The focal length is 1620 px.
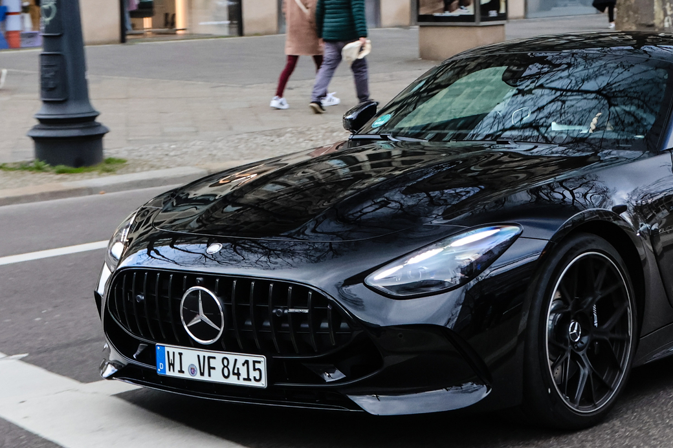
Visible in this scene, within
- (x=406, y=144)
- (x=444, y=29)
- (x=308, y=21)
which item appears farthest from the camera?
(x=444, y=29)

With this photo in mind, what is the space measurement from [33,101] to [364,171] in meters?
14.3

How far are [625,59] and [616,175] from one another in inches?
38.9

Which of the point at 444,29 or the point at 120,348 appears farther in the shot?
the point at 444,29

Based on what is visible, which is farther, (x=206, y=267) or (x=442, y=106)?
(x=442, y=106)

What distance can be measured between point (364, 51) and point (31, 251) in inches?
323

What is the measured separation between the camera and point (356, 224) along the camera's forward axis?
5.80 m

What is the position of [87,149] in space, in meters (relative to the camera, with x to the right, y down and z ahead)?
(-2.17, -0.65, 14.12)

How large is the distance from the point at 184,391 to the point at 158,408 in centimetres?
60

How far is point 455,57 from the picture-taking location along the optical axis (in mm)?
7871

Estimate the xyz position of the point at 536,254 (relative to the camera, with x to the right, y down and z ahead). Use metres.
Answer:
(0.71, 0.11, 5.73)

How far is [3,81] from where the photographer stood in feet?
74.5

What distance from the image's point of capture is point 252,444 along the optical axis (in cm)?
595

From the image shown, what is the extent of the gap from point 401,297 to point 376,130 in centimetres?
195

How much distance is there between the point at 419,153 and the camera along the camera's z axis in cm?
667

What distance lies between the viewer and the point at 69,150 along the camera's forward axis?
14083mm

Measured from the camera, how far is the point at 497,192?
235 inches

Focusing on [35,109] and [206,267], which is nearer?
[206,267]

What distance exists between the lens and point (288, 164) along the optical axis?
6867 millimetres

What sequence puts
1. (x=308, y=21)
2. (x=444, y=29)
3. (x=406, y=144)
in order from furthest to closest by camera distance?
(x=444, y=29)
(x=308, y=21)
(x=406, y=144)

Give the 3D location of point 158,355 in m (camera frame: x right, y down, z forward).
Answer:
(-0.65, 0.48, 5.95)

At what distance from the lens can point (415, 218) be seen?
228 inches

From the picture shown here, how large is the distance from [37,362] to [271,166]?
1467 mm
